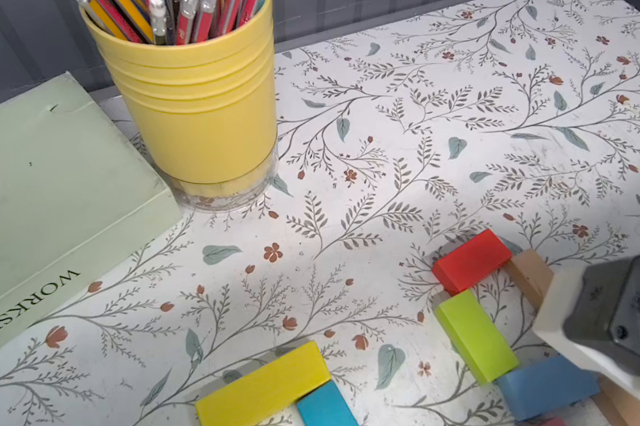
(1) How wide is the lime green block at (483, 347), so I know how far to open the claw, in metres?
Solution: about 0.034 metres
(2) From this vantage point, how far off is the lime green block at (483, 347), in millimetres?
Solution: about 273 millimetres
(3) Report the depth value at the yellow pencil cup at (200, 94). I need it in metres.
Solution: about 0.229 metres
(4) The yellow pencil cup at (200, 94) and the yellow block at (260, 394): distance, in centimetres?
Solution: about 18.5 centimetres
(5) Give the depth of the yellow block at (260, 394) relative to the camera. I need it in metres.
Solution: about 0.252 metres
